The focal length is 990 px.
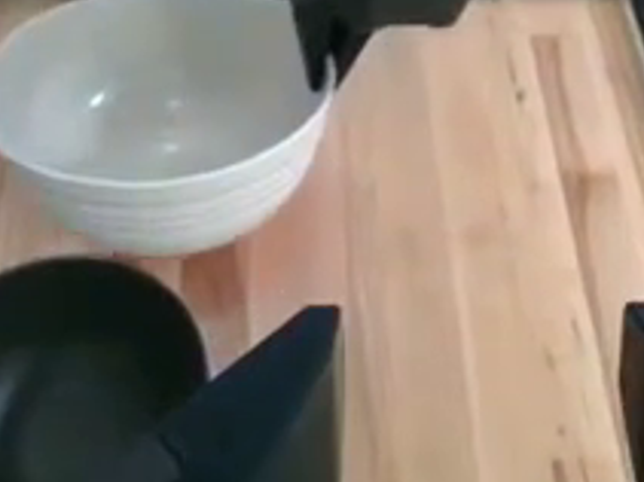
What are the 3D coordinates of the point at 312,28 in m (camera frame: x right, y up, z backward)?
(-0.003, 0.088, -0.407)

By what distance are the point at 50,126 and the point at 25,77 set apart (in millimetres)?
23

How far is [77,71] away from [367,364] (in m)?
0.275

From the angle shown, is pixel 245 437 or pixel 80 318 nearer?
pixel 245 437

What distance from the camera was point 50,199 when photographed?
0.406 metres

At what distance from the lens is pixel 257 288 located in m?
0.659

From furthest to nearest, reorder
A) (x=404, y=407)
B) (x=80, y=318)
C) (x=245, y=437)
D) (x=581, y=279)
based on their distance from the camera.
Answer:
1. (x=581, y=279)
2. (x=404, y=407)
3. (x=80, y=318)
4. (x=245, y=437)

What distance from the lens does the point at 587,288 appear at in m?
0.664

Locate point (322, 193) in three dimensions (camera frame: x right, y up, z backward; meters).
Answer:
(0.001, 0.034, -0.701)

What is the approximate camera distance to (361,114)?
2.437 ft

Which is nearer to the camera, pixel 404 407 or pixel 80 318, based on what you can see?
pixel 80 318

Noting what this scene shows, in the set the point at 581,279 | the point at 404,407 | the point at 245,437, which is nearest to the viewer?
the point at 245,437

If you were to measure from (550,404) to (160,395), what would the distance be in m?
0.242

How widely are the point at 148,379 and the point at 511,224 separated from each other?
280mm

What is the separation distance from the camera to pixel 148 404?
1.817 feet

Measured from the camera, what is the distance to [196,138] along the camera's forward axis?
0.458 metres

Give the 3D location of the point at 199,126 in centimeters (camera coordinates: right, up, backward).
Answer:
(-5.5, 5.3, -46.1)

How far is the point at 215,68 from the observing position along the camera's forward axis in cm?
46.7

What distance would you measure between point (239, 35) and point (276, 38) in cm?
1.8

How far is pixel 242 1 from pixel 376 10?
13.0 centimetres

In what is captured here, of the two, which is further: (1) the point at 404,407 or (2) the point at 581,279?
(2) the point at 581,279

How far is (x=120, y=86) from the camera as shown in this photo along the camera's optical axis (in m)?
0.465

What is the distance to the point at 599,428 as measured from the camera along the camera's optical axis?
61.2 cm
